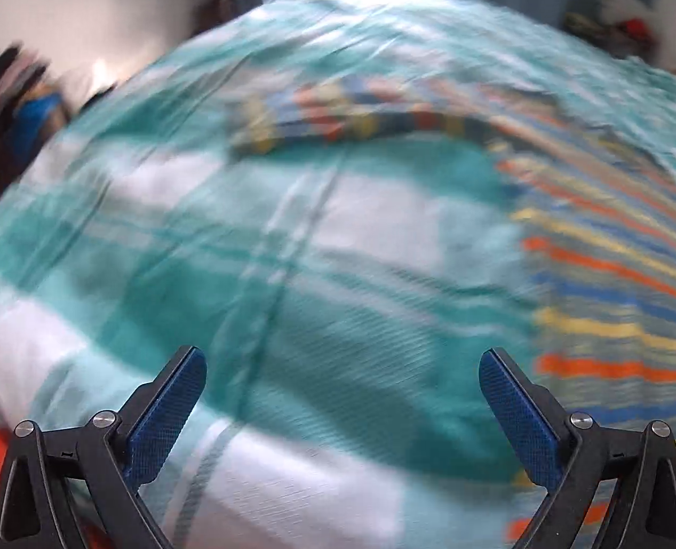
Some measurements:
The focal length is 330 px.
**Question:** the camera and the spot at (448, 368) more than 28 centimetres apart? Yes or no?
**Answer:** no

**Question:** Guess how far the spot at (258, 488) is from the lens. Reply in plain English.
**Answer:** The spot at (258, 488) lies at roughly 10.1 centimetres from the camera.

**Question:** From the camera's point of view, is the spot at (125, 320) or the spot at (554, 125) farther away? Reply in plain English.
**Answer:** Depth comparison of the spot at (554, 125) and the spot at (125, 320): the farther is the spot at (554, 125).

**Question:** Let me check the distance from the spot at (448, 368) to the spot at (114, 320). Reply in plain English.
**Answer:** In the real scene, the spot at (448, 368) and the spot at (114, 320) are separated by 16.9 centimetres, point to point.

